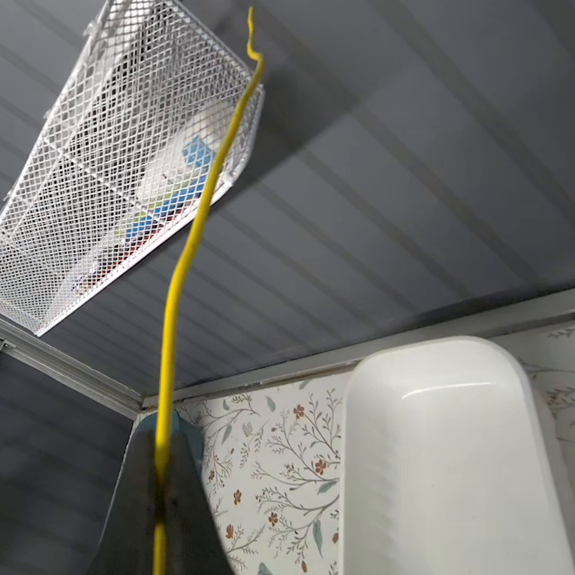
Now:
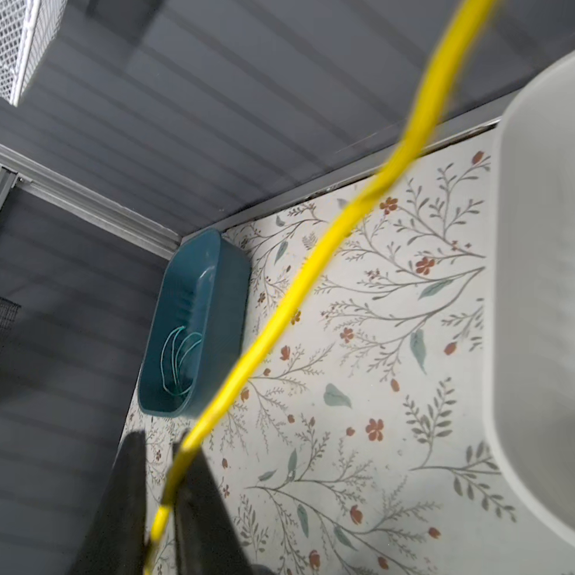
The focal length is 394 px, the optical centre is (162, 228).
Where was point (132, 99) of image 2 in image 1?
[114, 305]
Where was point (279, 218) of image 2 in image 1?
[225, 402]
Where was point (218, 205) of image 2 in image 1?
[177, 377]
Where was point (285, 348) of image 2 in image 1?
[229, 526]
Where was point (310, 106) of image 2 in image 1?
[244, 328]
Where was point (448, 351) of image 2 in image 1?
[334, 540]
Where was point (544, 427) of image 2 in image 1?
out of view
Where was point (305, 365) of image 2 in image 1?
[244, 544]
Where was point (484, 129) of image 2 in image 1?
[353, 364]
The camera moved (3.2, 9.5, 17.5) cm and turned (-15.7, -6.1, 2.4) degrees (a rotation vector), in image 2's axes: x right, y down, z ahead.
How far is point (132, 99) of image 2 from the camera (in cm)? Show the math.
Match in image 1: (114, 305)
Lens distortion: small, but non-square pixels can throw off triangulation
Depth by eye ≈ 51.4 cm
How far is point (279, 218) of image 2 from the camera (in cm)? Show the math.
Match in image 1: (225, 402)
Lens distortion: small, but non-square pixels can throw off triangulation
Depth by eye ≈ 54.2 cm
